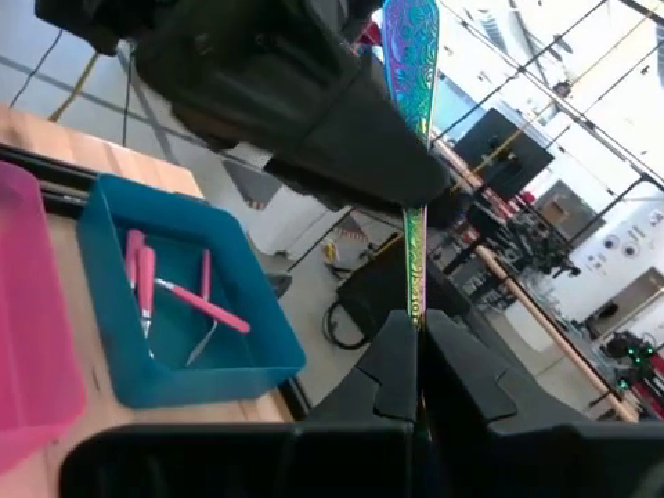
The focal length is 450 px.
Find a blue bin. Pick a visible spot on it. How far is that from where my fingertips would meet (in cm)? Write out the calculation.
Where the fingertips would meet: at (423, 327), depth: about 10.9 cm
Blue bin: at (215, 375), depth: about 39.9 cm
Ahead = object depth - fingertip depth = 39.9 - 10.9 = 29.0 cm
Right of the fingertips: about -15.8 cm
Down from the fingertips: about 9.3 cm
Straight-line distance = sqrt(ahead^2 + right^2 + down^2) = sqrt(29.0^2 + (-15.8)^2 + 9.3^2) = 34.3 cm
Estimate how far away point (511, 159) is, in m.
2.908
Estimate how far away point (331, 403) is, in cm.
6.3
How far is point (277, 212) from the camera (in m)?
2.483
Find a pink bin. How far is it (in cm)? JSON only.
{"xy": [3, 311], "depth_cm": 35.8}
